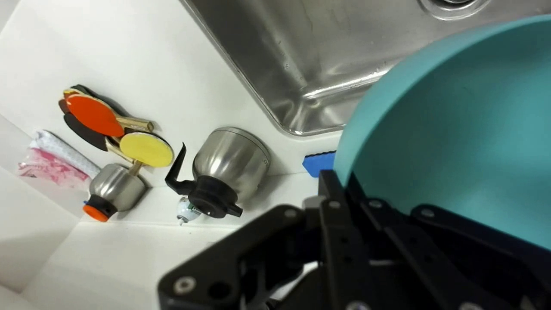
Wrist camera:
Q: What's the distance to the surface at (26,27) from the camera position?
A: 795mm
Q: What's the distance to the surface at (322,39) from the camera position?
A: 673mm
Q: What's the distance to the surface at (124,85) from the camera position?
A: 826mm
